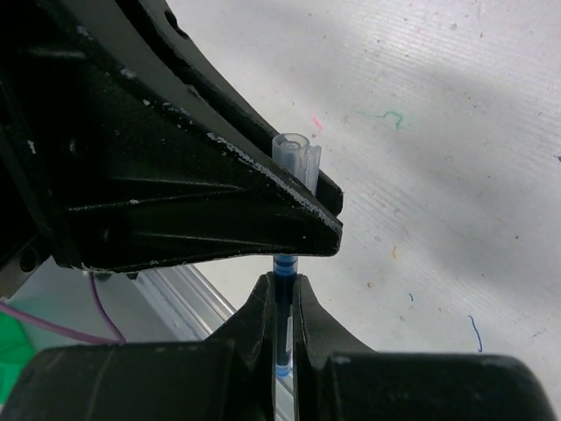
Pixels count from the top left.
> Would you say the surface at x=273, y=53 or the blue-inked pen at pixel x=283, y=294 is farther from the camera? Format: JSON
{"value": "surface at x=273, y=53"}
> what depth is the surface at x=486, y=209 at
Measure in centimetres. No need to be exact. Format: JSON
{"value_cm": 21}
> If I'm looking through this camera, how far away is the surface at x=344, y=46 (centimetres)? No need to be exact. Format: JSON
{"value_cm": 25}
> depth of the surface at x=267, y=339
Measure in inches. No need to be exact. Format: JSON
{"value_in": 3}
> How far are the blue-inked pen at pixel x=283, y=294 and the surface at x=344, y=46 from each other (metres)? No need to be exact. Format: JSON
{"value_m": 0.20}
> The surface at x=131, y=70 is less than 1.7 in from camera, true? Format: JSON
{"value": false}
